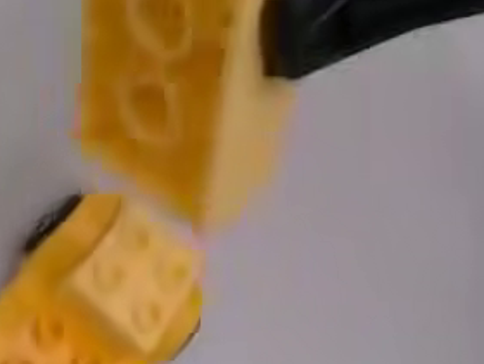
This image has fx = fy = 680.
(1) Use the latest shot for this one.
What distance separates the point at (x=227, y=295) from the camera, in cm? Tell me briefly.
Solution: Roughly 27.8 centimetres from the viewpoint.
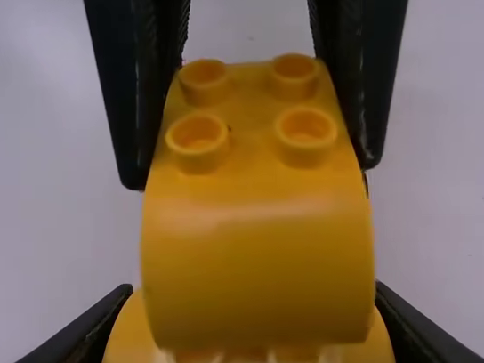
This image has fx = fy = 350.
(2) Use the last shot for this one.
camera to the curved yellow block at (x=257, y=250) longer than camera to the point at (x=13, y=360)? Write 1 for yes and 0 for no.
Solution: 0
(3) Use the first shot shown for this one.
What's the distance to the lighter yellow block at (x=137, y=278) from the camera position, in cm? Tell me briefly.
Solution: About 20.6 centimetres from the camera.
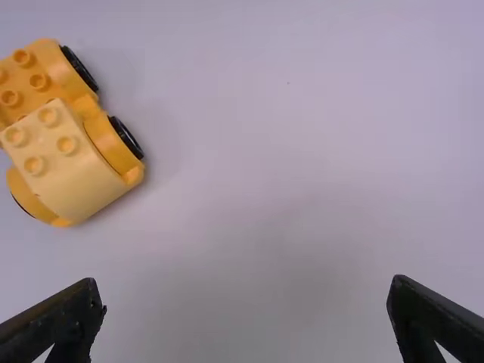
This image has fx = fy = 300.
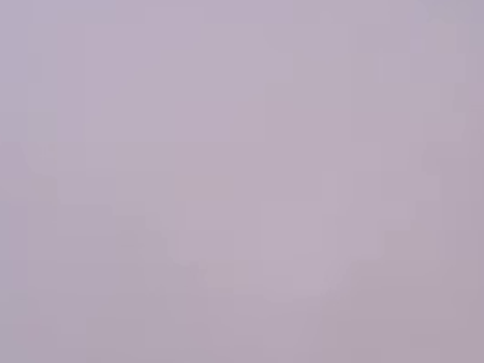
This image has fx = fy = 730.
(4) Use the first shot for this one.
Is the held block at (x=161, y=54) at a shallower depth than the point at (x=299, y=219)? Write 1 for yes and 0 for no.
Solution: 1
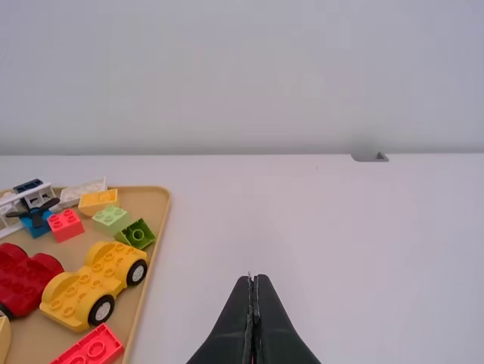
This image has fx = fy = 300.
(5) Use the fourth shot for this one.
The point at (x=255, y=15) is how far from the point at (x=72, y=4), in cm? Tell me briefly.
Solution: About 8.3 centimetres, straight-line.
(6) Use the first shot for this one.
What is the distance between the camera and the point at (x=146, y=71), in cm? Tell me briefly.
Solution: About 10.2 centimetres from the camera.
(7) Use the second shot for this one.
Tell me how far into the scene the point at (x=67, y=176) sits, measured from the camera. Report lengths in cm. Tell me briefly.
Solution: It's roughly 13.3 centimetres from the lens.
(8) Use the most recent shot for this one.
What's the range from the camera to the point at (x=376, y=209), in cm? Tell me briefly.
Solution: About 43.3 centimetres from the camera.
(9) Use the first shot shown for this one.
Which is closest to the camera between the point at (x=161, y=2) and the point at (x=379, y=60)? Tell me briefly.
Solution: The point at (x=161, y=2), it seems.
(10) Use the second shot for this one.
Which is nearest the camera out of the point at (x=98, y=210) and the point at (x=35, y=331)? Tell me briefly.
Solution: The point at (x=35, y=331) is in front.
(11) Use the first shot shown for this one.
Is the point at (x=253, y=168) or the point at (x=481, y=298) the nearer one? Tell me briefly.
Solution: The point at (x=253, y=168), it seems.
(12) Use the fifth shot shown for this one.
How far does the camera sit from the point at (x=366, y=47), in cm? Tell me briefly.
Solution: It's 49.9 centimetres away.
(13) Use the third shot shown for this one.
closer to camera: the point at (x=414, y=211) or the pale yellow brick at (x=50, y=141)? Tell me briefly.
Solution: The pale yellow brick at (x=50, y=141), by the look of it.
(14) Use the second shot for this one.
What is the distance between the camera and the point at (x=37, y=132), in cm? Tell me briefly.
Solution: I'd say 14.8 centimetres.
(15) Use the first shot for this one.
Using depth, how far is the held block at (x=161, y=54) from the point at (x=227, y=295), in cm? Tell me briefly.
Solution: roughly 19.0 centimetres
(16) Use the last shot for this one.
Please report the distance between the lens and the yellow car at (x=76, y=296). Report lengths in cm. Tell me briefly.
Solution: Its depth is about 27.5 centimetres.
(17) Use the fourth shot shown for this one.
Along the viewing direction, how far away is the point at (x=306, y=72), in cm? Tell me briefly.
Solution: About 34.0 centimetres.
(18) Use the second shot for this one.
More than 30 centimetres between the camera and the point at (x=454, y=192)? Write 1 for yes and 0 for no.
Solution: 0
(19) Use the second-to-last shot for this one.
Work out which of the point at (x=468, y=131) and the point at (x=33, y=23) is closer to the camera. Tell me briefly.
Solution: The point at (x=33, y=23) sits closer.
